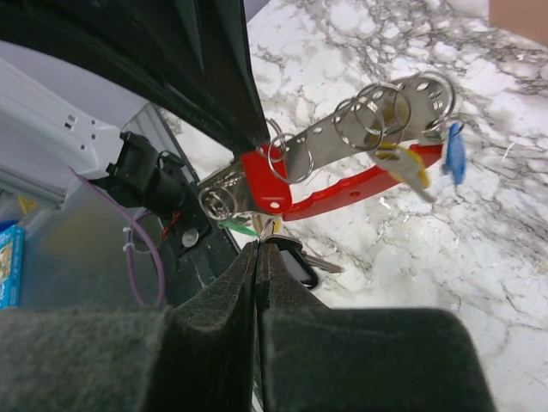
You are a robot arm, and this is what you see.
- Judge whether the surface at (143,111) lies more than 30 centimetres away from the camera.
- Yes
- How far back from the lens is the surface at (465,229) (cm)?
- Roughly 33.2 centimetres
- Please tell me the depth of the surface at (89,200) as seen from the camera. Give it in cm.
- Roughly 68.1 centimetres
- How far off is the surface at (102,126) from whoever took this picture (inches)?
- Roughly 16.1 inches
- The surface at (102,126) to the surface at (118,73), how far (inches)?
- Roughly 13.0 inches
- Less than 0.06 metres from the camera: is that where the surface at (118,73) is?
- No
